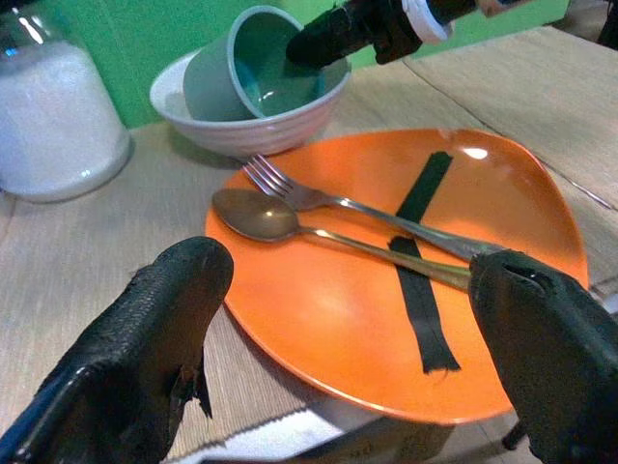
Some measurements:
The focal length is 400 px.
**Report the depth value at the point at (249, 142). [m] A rough figure will do. Return JSON.**
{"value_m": 0.30}

**What depth does the camera see the plate at (319, 329) at (m)? A rough figure will do. Return JSON.**
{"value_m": 0.21}

**Looking at this photo, what's the depth of the point at (299, 391) (m)? A rough figure will do. Return JSON.**
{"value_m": 0.20}

**Estimate the distance between the camera and the point at (185, 362). [m] A rough figure will do. Return JSON.**
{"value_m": 0.08}

